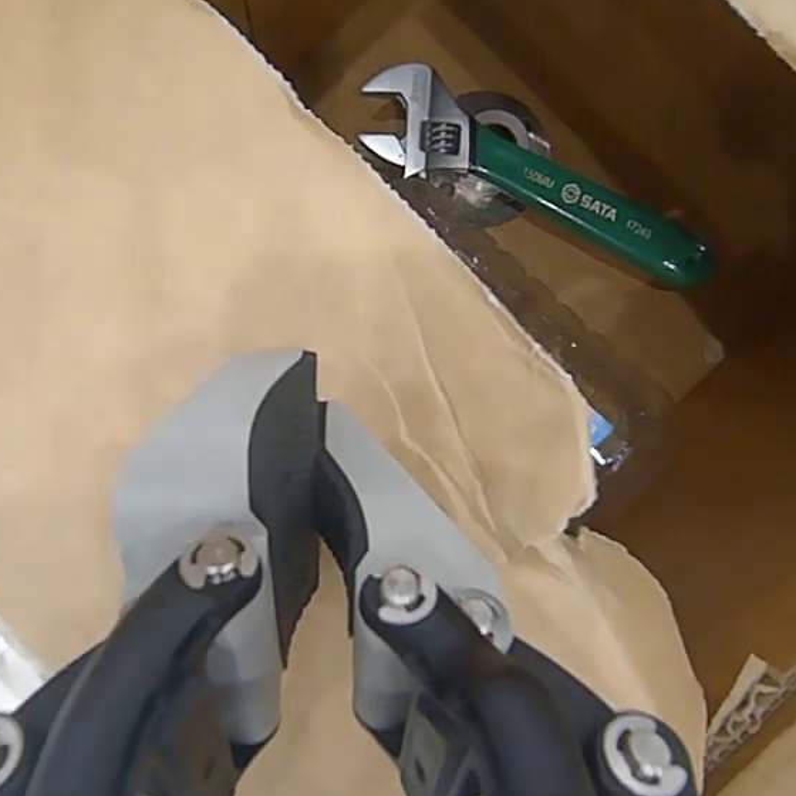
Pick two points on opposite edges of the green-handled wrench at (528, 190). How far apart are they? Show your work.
Physical size ≈ 15.9 cm
Edge pixels: (363, 87), (682, 287)
Size in pixels = √((682 − 363)² + (287 − 87)²) = 377 px
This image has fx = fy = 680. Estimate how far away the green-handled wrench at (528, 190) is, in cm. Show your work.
Distance from the camera = focal length × physical size / size in pixels = 680 × 15.9 / 377 = 28.7 cm
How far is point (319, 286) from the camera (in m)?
0.13
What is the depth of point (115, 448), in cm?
13.2
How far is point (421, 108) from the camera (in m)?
0.27
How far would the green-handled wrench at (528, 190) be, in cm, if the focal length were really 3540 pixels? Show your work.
Distance from the camera = focal length × physical size / size in pixels = 3540 × 15.9 / 377 = 149.3 cm
